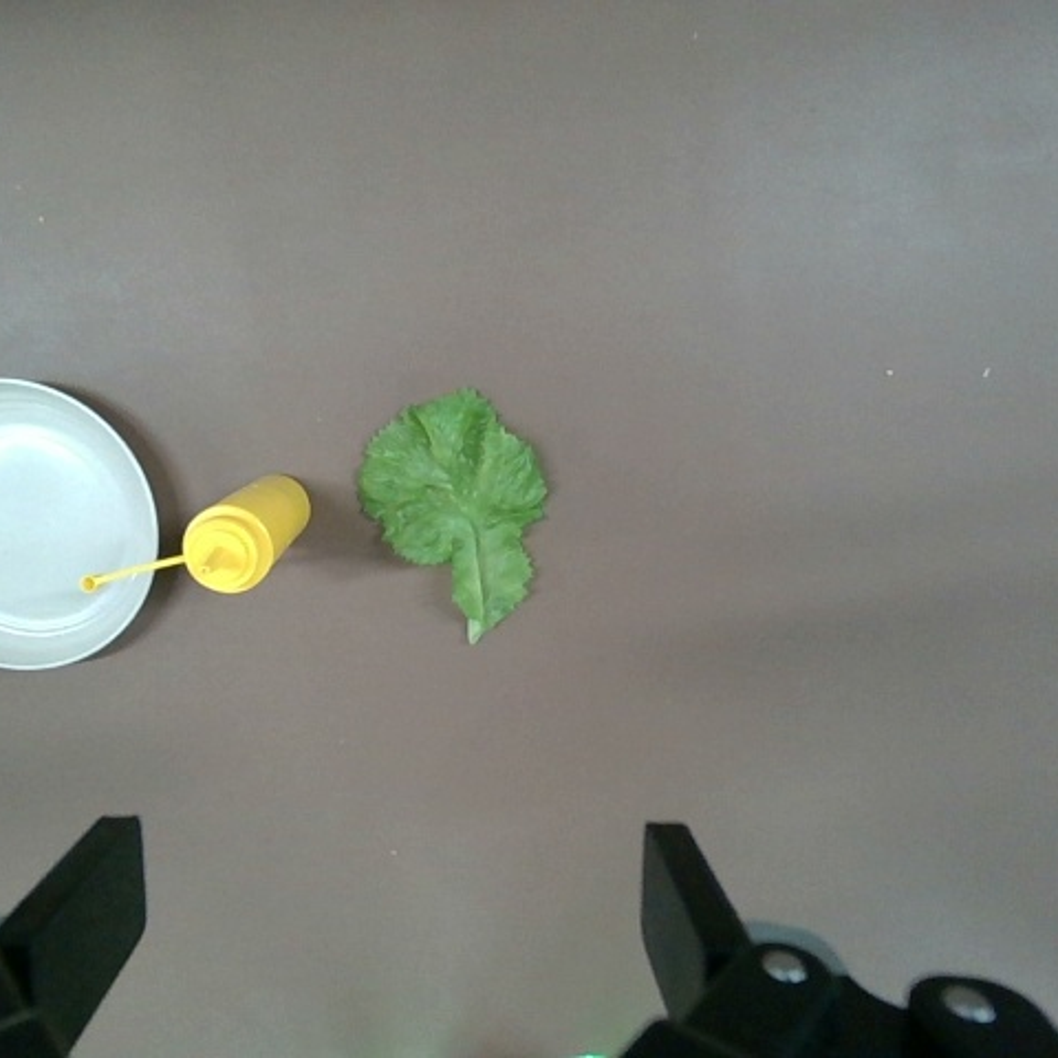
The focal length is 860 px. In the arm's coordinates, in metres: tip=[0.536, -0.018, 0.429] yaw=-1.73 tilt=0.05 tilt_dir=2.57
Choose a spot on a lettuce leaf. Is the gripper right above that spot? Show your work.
Lettuce leaf: pixel (455, 490)
Spot straight below the gripper: (446, 525)
Gap right in the picture: about 0.007 m
Gap up in the picture: about 0.022 m
Picture right, in the arm's axes = (cos(yaw), sin(yaw)) = (cos(-1.73), sin(-1.73)) = (-0.159, -0.987)
Picture up, in the arm's axes = (-sin(yaw), cos(yaw)) = (0.987, -0.159)
Move = gap right * picture right + gap up * picture up = 0.007 * (-0.159, -0.987) + 0.022 * (0.987, -0.159) = (0.021, -0.010) m
Target = tip + move = (0.536, -0.018) + (0.021, -0.010) = (0.557, -0.028) m
Distance to move = sqrt(0.021^2 + (-0.010)^2) = 0.023 m
Lined up (within 0.02 m)? 0.023 >= 0.02, so no
